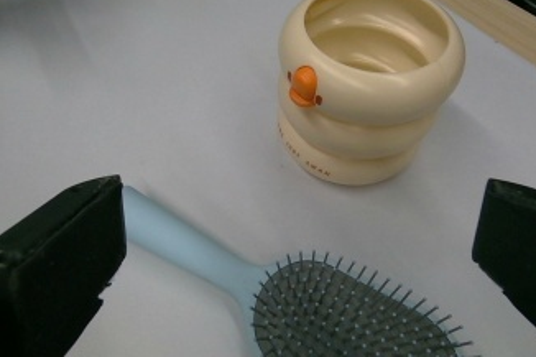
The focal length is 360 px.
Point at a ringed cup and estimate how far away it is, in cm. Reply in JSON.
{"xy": [365, 78], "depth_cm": 17.7}
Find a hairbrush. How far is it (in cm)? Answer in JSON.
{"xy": [309, 300], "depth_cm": 18.9}
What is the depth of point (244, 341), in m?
0.20
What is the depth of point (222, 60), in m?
0.33
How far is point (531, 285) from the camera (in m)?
0.07
